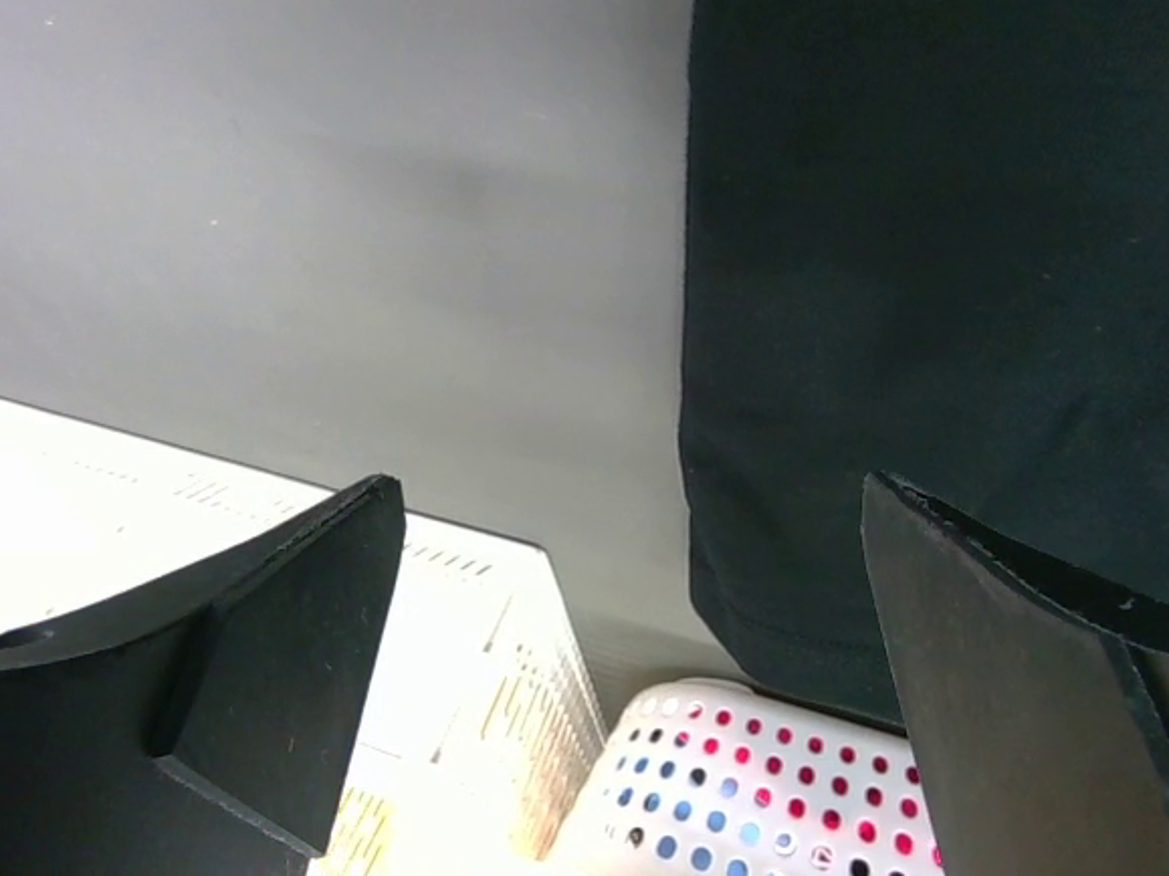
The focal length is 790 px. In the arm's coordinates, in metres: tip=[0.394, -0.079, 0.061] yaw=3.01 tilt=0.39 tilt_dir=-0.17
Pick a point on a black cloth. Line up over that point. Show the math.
Black cloth: at (974, 190)
Spot straight below the gripper: (701, 350)
Error right in the picture ≈ 0.042 m
Error up in the picture ≈ 0.051 m
Picture right, in the arm's axes = (cos(yaw), sin(yaw)) = (cos(3.01), sin(3.01)) = (-0.991, 0.131)
Picture up, in the arm's axes = (-sin(yaw), cos(yaw)) = (-0.131, -0.991)
Move = error right · picture right + error up · picture up = 0.042 · (-0.991, 0.131) + 0.051 · (-0.131, -0.991) = (-0.048, -0.045) m
New position = tip + move = (0.394, -0.079) + (-0.048, -0.045) = (0.346, -0.124) m
Length of the move = √((-0.048)² + (-0.045)²) = 0.066 m
Lined up already (within 0.02 m)? 0.066 ≥ 0.02, so no
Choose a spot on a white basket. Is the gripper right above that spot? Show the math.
White basket: at (719, 780)
Spot straight below the gripper: (701, 350)
Error right in the picture ≈ 0.030 m
Error up in the picture ≈ -0.164 m
Picture right, in the arm's axes = (cos(yaw), sin(yaw)) = (cos(3.01), sin(3.01)) = (-0.991, 0.131)
Picture up, in the arm's axes = (-sin(yaw), cos(yaw)) = (-0.131, -0.991)
Move = error right · picture right + error up · picture up = 0.030 · (-0.991, 0.131) + (-0.164) · (-0.131, -0.991) = (-0.008, 0.166) m
New position = tip + move = (0.394, -0.079) + (-0.008, 0.166) = (0.386, 0.087) m
Length of the move = √((-0.008)² + 0.166²) = 0.166 m
Lined up (within 0.02 m)? 0.166 ≥ 0.02, so no
